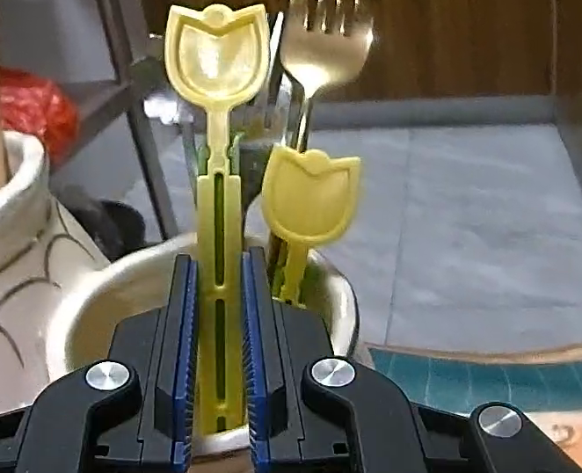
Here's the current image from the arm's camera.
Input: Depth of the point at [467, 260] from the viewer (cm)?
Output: approximately 107.7 cm
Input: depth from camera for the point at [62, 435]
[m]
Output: approximately 0.067 m
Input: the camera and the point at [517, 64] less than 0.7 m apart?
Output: no
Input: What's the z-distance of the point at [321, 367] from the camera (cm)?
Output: approximately 8.5 cm
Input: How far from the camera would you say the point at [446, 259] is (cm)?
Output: approximately 109.6 cm
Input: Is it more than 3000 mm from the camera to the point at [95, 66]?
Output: no
